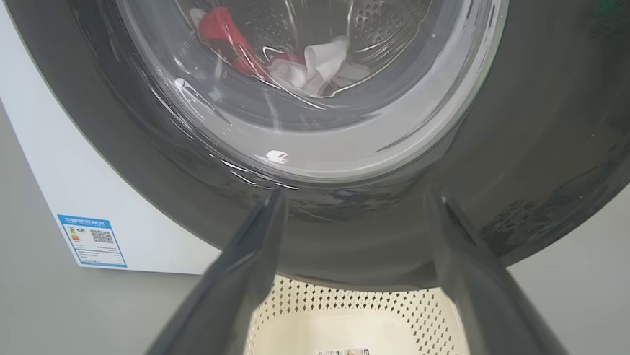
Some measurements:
**Question:** From the camera, how far is the spot at pixel [37, 343]?
**Answer:** Close to 50.4 cm.

**Question:** Find the real distance, not the image one, between the spot at pixel [303, 297] and the spot at pixel [610, 270].
**Answer:** Just about 63.9 cm.

**Question:** Depth order question: does the spot at pixel [406, 352] come after the spot at pixel [18, 232] going away from the camera? (Y/N)
**Answer:** N

**Question:** How far into the scene is the spot at pixel [19, 303], counting from the camera?
**Answer:** It's roughly 54.1 cm from the lens.

**Question:** What is the distance between the camera and the spot at pixel [610, 270]?
**Answer:** Around 66.6 cm.

